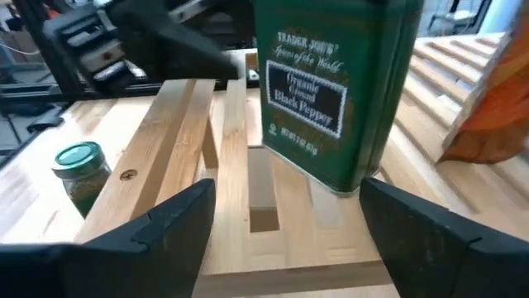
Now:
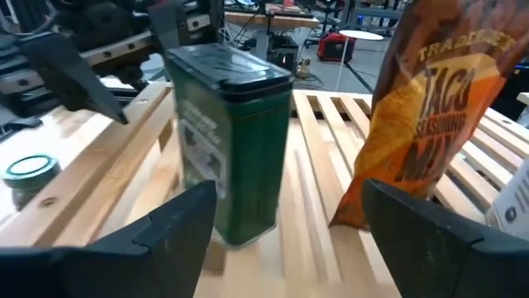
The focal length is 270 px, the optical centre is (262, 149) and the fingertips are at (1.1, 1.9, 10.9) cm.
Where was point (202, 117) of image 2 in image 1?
[308, 46]
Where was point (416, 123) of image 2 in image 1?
out of view
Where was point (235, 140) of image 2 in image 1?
[374, 53]
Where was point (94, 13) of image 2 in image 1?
out of view
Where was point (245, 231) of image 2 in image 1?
[358, 175]
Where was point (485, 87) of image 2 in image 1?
out of view
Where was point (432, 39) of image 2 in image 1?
out of view
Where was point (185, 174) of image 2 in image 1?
[265, 130]
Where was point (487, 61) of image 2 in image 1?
out of view
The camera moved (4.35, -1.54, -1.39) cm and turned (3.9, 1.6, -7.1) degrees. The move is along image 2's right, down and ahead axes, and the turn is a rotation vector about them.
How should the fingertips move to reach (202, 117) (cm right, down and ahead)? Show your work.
In image 1: (308, 46)
Lens distortion: small
Corrected for the turn = (308, 46) rotated by (-3.9, -1.6, 7.1) degrees = (310, 73)
Shift in x = 310 − 202 = 108 px
Pixels from centre = 310 − 262 = 48 px
Depth = (focal length × move right − pixels from centre × move ahead) ÷ shift = (270 × 4.35 − 48 × (-1.39)) ÷ 108 = (1174.5 − (-66.72)) ÷ 108 = 1241.22 ÷ 108 = 11.5 cm
Right of the camera = (x − centre x) × depth ÷ focal length = (202 − 262) × 11.5 ÷ 270 = -2.6 cm
Down from the camera = (y − centre y) × depth ÷ focal length = (117 − 149) × 11.5 ÷ 270 = -1.4 cm
Offset = (right, down, depth) − fingertips = (-2.6, -1.4, 11.5) − (1.1, 1.9, 10.9) = (-3.7, -3.3, 0.6) cm
Between the fingers? no
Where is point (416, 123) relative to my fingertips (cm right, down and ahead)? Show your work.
In image 1: out of view, so can't triangulate
Estimated depth ≈ 11.1 cm
Right of the camera = (x − centre x) × depth ÷ focal length = (416 − 262) × 11.1 ÷ 270 = 6.3 cm
Down from the camera = (y − centre y) × depth ÷ focal length = (123 − 149) × 11.1 ÷ 270 = -1.1 cm
Offset = (right, down, depth) − fingertips = (6.3, -1.1, 11.1) − (1.1, 1.9, 10.9) = (5.2, -3.0, 0.2) cm
Between the fingers? no
